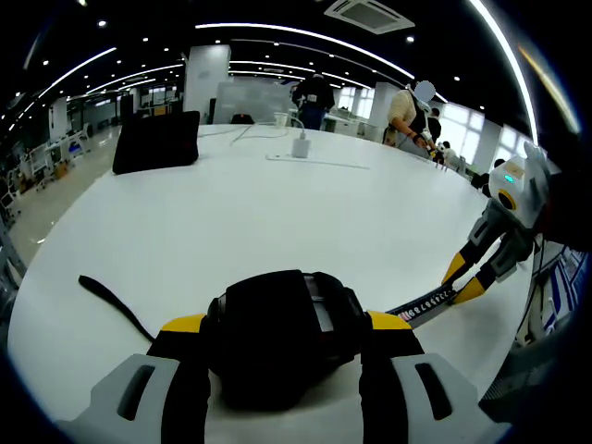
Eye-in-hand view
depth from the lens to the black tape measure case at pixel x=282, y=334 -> That's 70 mm.
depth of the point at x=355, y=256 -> That's 229 mm.
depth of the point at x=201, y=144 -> That's 541 mm.
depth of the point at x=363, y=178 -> That's 472 mm.
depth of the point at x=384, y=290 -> That's 190 mm.
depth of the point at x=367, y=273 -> That's 209 mm.
